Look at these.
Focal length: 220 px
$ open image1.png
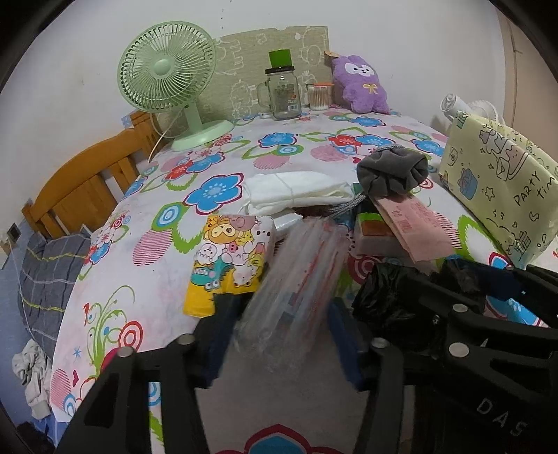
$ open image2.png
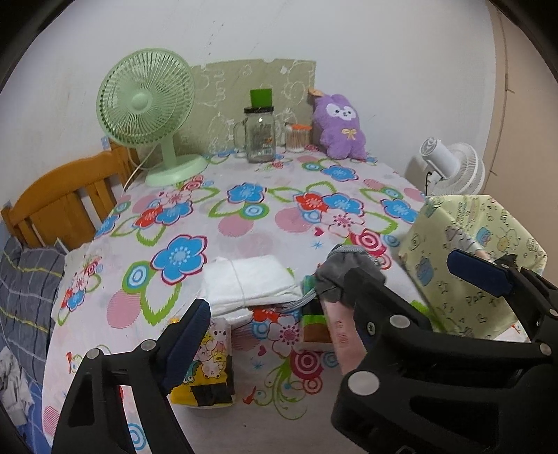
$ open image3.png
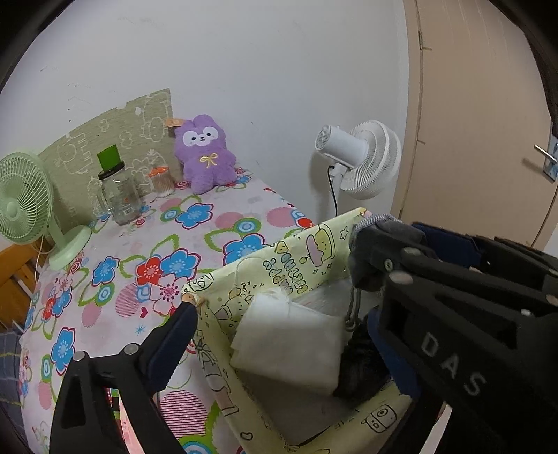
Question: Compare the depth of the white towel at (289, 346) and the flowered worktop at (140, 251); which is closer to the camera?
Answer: The closer one is the white towel.

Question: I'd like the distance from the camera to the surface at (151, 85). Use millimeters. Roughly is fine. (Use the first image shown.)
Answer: Maybe 280mm.

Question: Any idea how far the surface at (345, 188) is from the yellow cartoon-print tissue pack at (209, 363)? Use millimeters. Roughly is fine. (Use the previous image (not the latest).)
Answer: 379mm or so.

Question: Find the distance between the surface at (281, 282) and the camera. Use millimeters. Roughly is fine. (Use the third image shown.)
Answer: I'd say 199mm.

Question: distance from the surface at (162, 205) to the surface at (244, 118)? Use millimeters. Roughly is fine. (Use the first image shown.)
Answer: That's roughly 437mm.

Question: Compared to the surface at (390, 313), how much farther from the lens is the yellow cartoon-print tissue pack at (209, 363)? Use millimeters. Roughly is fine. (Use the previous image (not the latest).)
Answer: Just about 76mm.

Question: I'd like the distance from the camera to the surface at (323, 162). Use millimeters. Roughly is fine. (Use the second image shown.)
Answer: It's 512mm away.

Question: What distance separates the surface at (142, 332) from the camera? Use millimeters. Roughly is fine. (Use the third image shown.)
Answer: Close to 220mm.

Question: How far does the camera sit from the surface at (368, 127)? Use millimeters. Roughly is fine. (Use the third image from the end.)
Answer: I'd say 372mm.

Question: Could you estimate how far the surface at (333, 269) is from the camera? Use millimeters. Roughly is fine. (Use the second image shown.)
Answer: I'd say 172mm.

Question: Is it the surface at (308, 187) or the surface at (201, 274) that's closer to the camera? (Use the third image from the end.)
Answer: The surface at (201, 274) is the nearer one.

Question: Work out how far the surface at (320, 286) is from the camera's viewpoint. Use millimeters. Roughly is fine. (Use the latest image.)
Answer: 237mm, roughly.

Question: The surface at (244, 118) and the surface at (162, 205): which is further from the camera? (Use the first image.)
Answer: The surface at (244, 118), it's more distant.

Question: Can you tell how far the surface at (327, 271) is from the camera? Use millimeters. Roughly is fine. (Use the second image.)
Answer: It's 172mm away.

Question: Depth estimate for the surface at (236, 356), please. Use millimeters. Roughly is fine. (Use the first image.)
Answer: The depth is 122mm.

